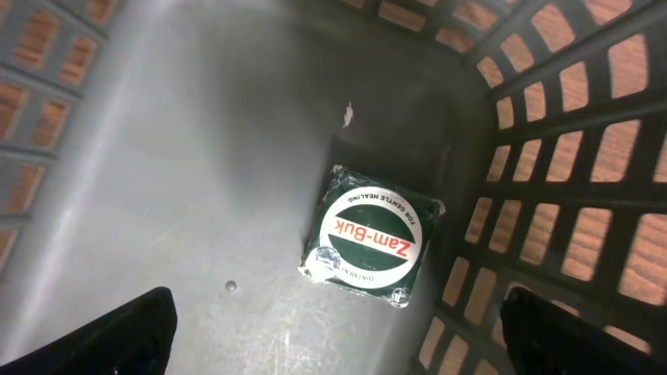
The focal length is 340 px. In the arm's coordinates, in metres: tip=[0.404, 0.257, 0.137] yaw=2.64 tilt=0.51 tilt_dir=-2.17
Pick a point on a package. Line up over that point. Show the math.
Package: at (373, 225)
Going straight down, the gripper lands at: (324, 259)
Gap right in the image ≈ 0.026 m
Gap up in the image ≈ 0.018 m
Image right, in the arm's axes = (cos(yaw), sin(yaw)) = (cos(2.64), sin(2.64)) = (-0.877, 0.481)
Image up, in the arm's axes = (-sin(yaw), cos(yaw)) = (-0.481, -0.877)
Move = gap right · image right + gap up · image up = 0.026 · (-0.877, 0.481) + 0.018 · (-0.481, -0.877) = (-0.031, -0.003) m
Target = tip + move = (0.404, 0.257) + (-0.031, -0.003) = (0.373, 0.254) m
Distance to move = √((-0.031)² + (-0.003)²) = 0.031 m
Lined up to begin with (within 0.02 m)? 0.031 ≥ 0.02, so no
